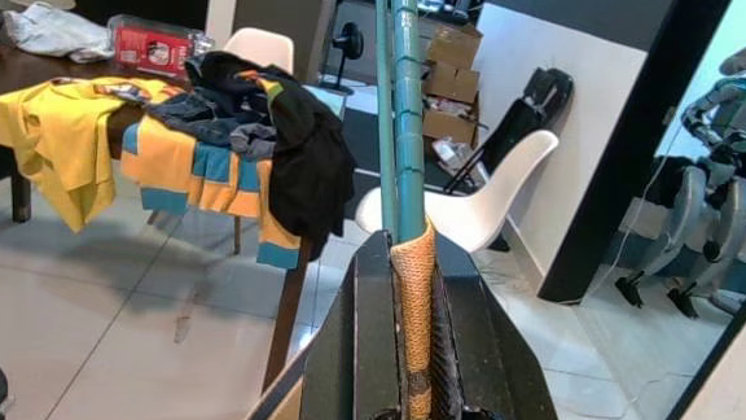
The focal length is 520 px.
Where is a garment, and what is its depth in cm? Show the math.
Pixel: (251, 139)
Edges: (231, 142), (275, 142)
Span in pixels = 275 − 231 = 44 px
Real span ≈ 8.1 cm
Depth = focal length × real span ÷ span in pixels = 520 × 8.1 ÷ 44 = 95.7 cm
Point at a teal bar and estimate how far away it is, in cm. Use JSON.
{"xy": [413, 138], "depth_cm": 9.6}
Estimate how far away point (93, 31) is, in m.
1.337
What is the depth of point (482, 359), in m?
0.072
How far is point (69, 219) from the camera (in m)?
1.036
